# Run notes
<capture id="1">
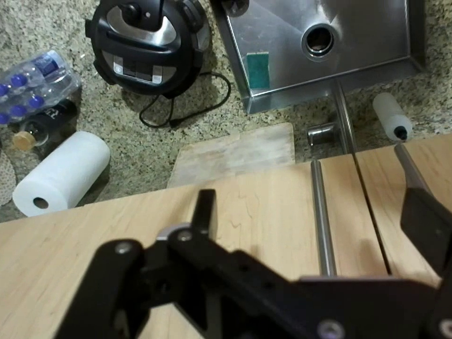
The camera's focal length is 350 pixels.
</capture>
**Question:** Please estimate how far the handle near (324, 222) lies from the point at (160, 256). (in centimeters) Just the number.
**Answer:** 25.4

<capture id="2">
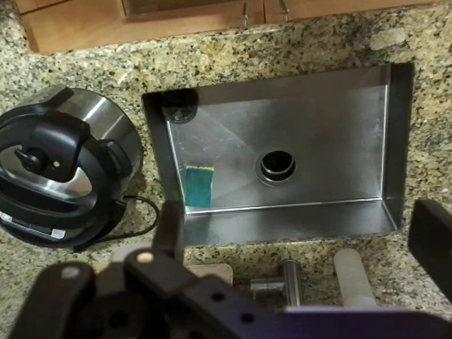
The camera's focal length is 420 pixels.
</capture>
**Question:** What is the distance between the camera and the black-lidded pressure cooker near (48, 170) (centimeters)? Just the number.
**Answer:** 62.5

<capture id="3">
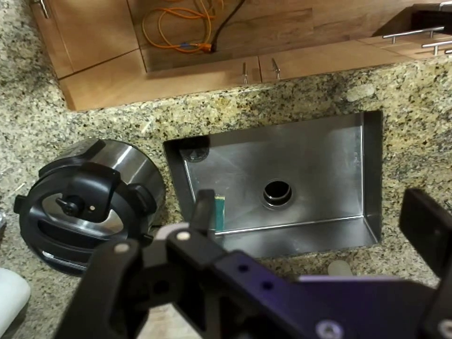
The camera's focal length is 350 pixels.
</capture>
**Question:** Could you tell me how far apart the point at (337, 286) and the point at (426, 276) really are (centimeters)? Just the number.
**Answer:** 106.5

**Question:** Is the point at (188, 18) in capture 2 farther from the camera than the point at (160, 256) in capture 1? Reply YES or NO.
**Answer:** YES.

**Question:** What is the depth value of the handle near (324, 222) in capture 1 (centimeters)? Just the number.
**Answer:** 33.6

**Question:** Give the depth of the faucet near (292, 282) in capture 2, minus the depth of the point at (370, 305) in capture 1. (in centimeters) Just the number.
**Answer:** 83.4

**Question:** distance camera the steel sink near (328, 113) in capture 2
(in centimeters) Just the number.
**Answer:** 99.0

